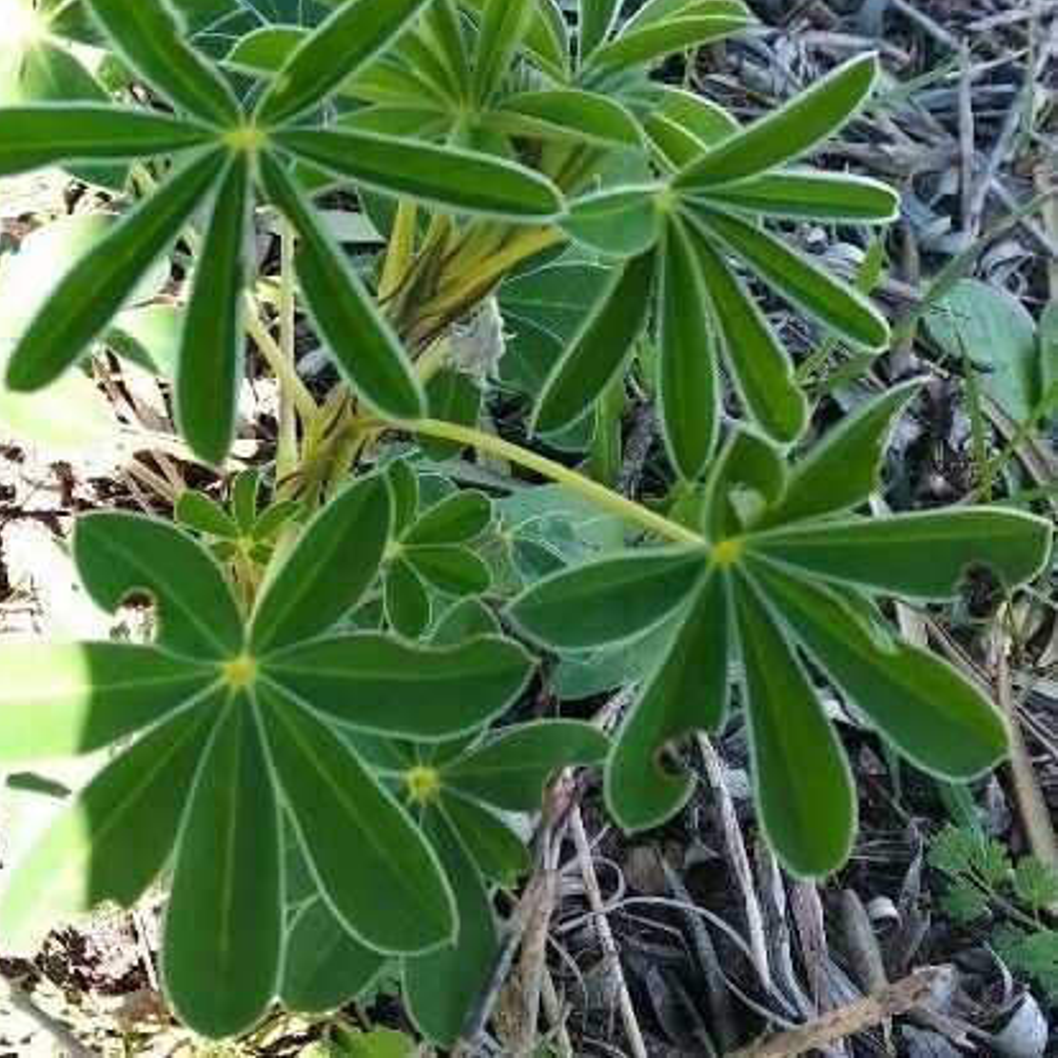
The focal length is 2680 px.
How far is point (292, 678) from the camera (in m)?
0.362
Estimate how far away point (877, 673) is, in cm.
36.8
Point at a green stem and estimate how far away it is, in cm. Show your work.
Position in the image: (558, 476)
Endpoints: (399, 422), (706, 543)
Size in the image = √((706 − 399)² + (543 − 422)²) = 330 px
Actual size ≈ 4.7 cm
Depth = focal length × actual size ÷ size in the image = 2680 × 4.7 ÷ 330 = 38.2 cm
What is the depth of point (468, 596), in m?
0.420
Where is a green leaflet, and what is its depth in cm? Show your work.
Position in the image: (226, 885)
Endpoints: (215, 1033), (238, 698)
Size in the image = √((238 − 215)² + (1033 − 698)²) = 336 px
Actual size ≈ 4.5 cm
Depth = focal length × actual size ÷ size in the image = 2680 × 4.5 ÷ 336 = 35.9 cm
